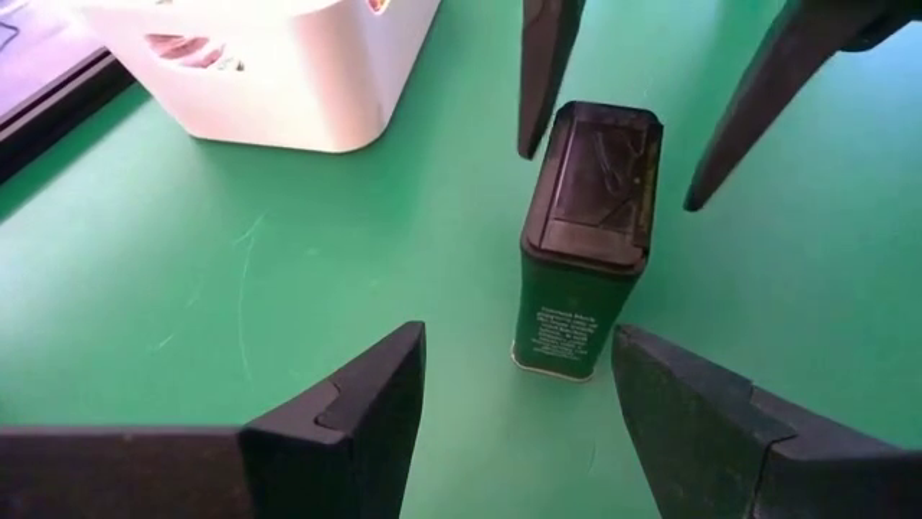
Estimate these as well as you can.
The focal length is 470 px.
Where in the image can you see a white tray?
x=274, y=72

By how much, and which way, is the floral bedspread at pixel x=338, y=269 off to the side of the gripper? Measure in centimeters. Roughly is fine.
not visible

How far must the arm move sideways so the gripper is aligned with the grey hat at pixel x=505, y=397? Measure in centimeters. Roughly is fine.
not found

